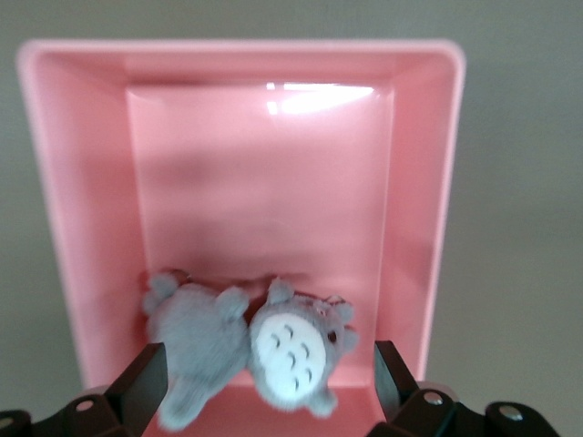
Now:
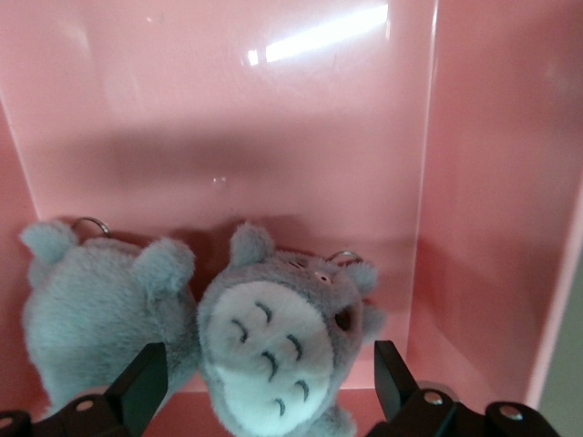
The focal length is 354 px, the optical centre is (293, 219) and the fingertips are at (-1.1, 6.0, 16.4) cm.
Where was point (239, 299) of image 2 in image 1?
[275, 323]
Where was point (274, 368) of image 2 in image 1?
[294, 362]
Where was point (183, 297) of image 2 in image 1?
[241, 320]
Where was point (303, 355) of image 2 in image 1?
[310, 355]
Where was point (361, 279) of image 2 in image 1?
[343, 313]
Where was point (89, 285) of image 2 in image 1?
[194, 312]
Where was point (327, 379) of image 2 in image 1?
[322, 369]
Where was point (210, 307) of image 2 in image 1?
[259, 327]
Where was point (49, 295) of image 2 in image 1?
[170, 316]
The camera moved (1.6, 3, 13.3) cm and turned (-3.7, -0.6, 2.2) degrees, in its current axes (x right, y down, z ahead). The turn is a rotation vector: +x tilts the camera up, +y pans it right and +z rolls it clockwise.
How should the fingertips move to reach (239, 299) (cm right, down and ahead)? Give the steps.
Same point in image 1: (275, 323)
Lens distortion: small
Without the rotation = (275, 323) rotated by (3.7, 0.6, -2.2) degrees = (282, 299)
Parallax in x = 282 − 239 = 43 px
Pixels from centre = 282 − 293 = -11 px
Depth = (focal length × move right − pixels from centre × move ahead) ÷ parallax = (354 × 1.6 − (-11) × 13.3) ÷ 43 = (566.4 − (-146.3)) ÷ 43 = 712.7 ÷ 43 = 16.6 cm
Right of the camera = (x − centre x) × depth ÷ focal length = (239 − 293) × 16.6 ÷ 354 = -2.5 cm
Down from the camera = (y − centre y) × depth ÷ focal length = (299 − 219) × 16.6 ÷ 354 = 3.8 cm
Offset = (right, down, depth) − fingertips = (-2.5, 3.8, 16.6) − (-1.1, 6.0, 16.4) = (-1.4, -2.2, 0.2) cm
Is that point where the fingertips would close? no
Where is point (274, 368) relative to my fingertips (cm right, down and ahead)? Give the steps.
Same point in image 1: (294, 362)
Lens distortion: small
Without the rotation = (294, 362) rotated by (3.7, 0.6, -2.2) degrees = (303, 336)
Parallax in y = 336 − 368 = -32 px
Pixels from centre = 336 − 219 = 117 px
Depth = (focal length × move down − pixels from centre × move ahead) ÷ parallax = (354 × 3 − 117 × 13.3) ÷ (-32) = (1062 − 1556.1) ÷ (-32) = -494.1 ÷ (-32) = 15.4 cm
Right of the camera = (x − centre x) × depth ÷ focal length = (274 − 293) × 15.4 ÷ 354 = -0.8 cm
Down from the camera = (y − centre y) × depth ÷ focal length = (368 − 219) × 15.4 ÷ 354 = 6.5 cm
Offset = (right, down, depth) − fingertips = (-0.8, 6.5, 15.4) − (-1.1, 6.0, 16.4) = (0.3, 0.5, -1.0) cm
Is that point where the fingertips would close? yes
